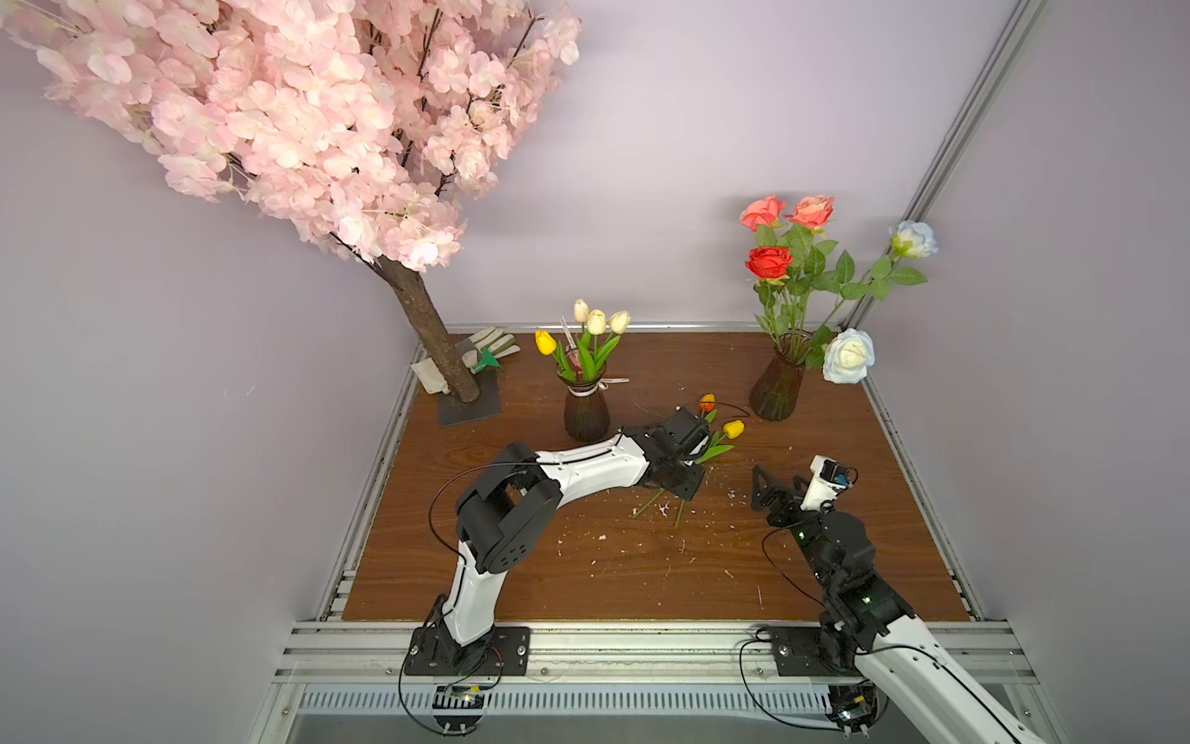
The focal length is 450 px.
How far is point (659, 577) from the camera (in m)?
0.83
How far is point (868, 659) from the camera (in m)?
0.61
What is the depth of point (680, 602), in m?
0.80
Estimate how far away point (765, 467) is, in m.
0.97
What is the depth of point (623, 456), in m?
0.62
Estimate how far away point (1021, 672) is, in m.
0.74
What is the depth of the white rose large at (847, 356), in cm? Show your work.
Actual size ≈ 8.9 cm
Endpoints: (847, 328), (847, 384)
Size in pixels = 384 - 328 = 56 px
Depth = focal length * actual size / size in pixels = 450 * 8.9 / 56 = 71.5 cm
